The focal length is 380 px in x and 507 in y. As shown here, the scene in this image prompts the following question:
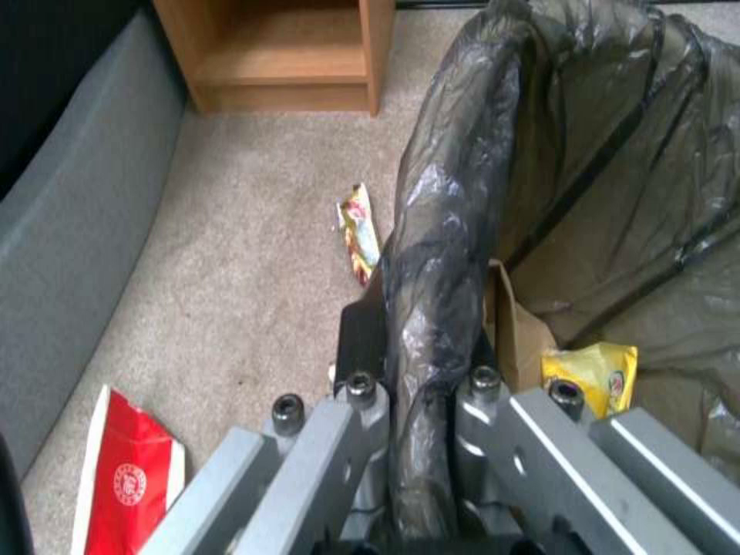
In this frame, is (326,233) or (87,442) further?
(326,233)

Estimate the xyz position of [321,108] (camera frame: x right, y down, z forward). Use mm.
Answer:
(-106, -277, 810)

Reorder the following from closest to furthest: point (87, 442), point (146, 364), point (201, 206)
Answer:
point (87, 442), point (146, 364), point (201, 206)

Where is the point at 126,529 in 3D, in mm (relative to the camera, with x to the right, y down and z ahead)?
(-309, 236, 475)

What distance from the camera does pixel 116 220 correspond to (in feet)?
2.081

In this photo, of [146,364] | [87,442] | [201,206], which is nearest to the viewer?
[87,442]

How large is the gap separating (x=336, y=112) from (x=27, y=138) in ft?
1.658

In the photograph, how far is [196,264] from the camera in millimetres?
672

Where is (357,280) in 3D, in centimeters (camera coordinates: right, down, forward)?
(-2.1, -0.1, 59.7)

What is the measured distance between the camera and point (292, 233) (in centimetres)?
67.4

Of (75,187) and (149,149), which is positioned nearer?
(75,187)

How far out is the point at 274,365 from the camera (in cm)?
57.1

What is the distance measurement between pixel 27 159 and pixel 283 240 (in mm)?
358

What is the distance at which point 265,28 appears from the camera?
0.851 m

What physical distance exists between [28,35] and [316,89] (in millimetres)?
446

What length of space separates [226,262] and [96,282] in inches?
7.75

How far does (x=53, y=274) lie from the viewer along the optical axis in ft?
1.707

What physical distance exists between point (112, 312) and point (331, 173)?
420 millimetres

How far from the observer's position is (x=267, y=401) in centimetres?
54.8

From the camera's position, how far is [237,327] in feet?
1.986

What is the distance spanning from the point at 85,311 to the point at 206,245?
0.196 metres

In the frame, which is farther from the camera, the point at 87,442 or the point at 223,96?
the point at 223,96

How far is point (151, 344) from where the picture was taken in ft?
2.001
